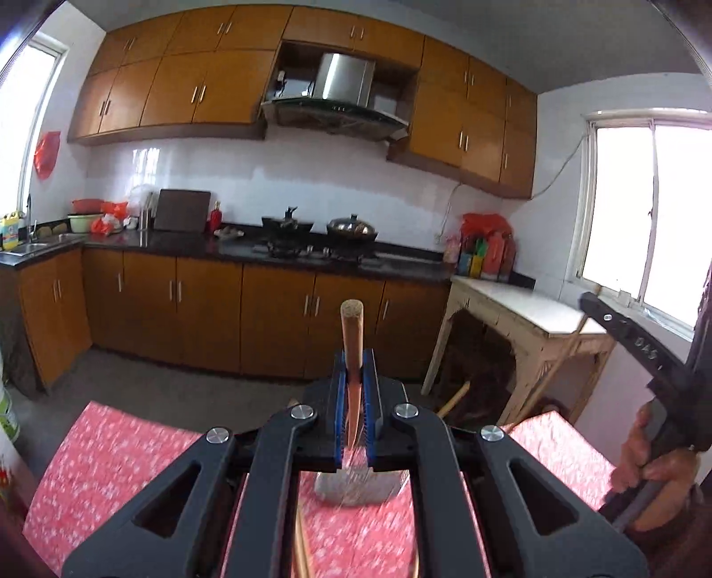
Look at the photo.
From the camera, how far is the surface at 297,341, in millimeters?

1509

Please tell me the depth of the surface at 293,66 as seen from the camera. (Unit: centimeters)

147.4

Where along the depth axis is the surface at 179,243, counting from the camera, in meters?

1.327

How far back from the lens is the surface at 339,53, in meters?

1.271

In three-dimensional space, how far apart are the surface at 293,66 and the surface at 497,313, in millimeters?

2079

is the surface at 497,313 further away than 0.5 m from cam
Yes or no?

Yes.

